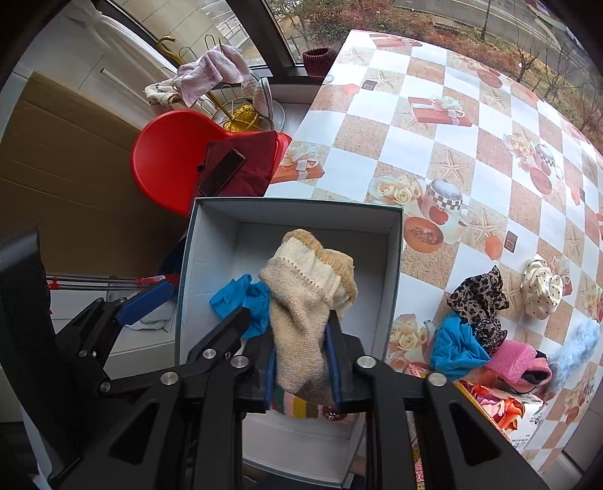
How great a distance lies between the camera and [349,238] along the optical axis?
273 millimetres

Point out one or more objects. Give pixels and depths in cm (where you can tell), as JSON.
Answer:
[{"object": "pink sponge", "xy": [510, 358]}, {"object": "beige knit sock", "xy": [305, 297], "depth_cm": 9.4}, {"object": "dotted white scrunchie", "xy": [541, 292]}, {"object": "leopard scrunchie", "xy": [478, 297], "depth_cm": 19.8}, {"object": "box", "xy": [392, 264]}, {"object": "checkered tablecloth", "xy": [414, 124], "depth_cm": 26.2}]

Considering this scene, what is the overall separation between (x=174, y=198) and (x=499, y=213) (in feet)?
2.414

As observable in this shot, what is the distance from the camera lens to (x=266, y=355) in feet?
0.269

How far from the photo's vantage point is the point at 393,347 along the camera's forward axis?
24.8 centimetres

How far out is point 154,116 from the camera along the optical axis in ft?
2.781

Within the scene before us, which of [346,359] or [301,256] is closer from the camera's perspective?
[346,359]

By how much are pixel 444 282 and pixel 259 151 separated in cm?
57.8

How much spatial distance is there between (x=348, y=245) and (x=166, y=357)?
1106 millimetres

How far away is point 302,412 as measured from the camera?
22.4 centimetres

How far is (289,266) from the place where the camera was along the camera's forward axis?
0.100m

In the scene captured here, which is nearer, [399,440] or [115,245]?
[399,440]

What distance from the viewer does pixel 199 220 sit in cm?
23.3

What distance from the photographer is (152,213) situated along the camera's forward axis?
0.772 meters

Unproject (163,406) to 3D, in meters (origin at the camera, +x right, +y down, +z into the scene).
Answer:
(-0.041, 0.043, 0.048)

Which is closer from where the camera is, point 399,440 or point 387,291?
point 399,440

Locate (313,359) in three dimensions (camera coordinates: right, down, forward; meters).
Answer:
(0.004, 0.039, 0.082)

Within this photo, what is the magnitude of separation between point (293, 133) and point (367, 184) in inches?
32.06
